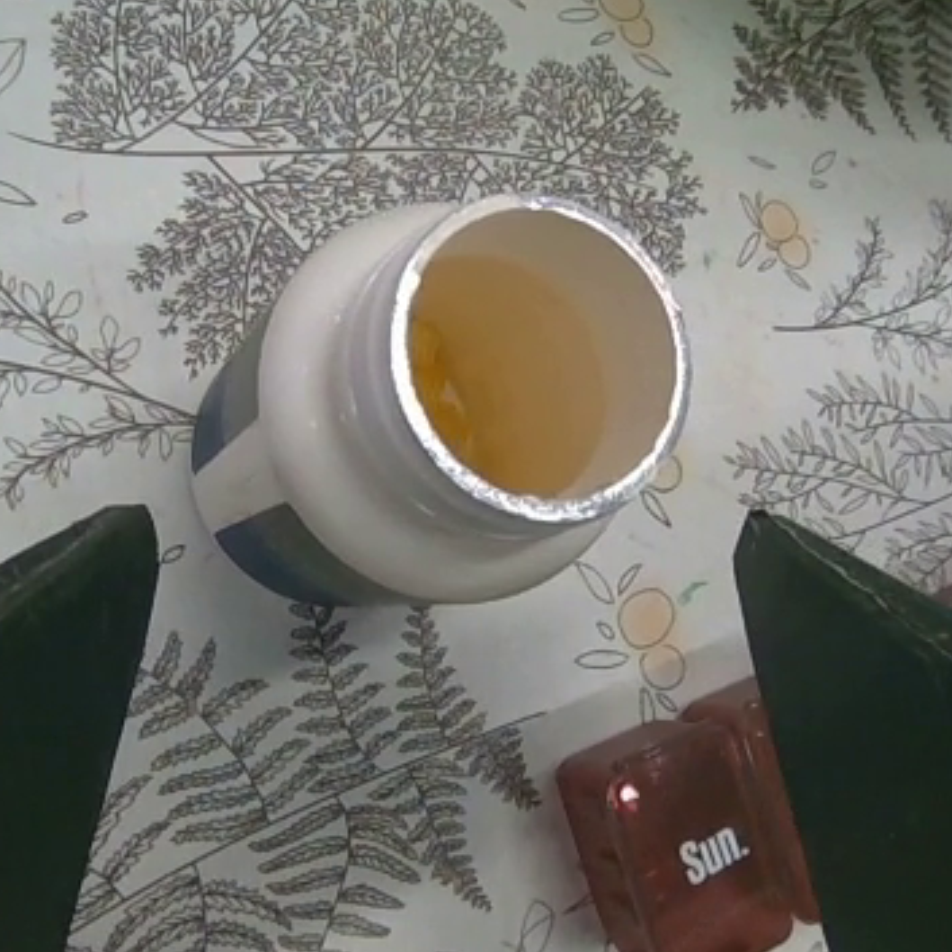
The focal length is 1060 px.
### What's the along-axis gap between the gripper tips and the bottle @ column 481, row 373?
0.005 m.

